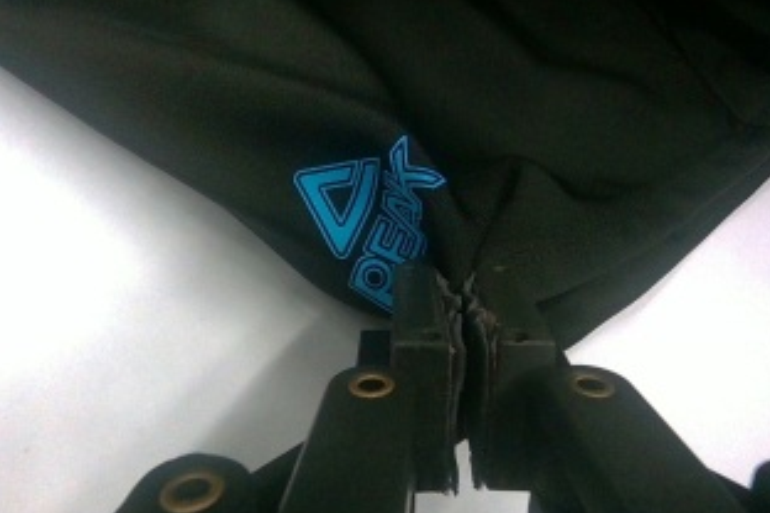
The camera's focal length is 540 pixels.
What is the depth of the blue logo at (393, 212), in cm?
12.0
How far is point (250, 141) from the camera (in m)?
0.124
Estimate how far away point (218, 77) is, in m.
0.123
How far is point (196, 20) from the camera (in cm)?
13.8
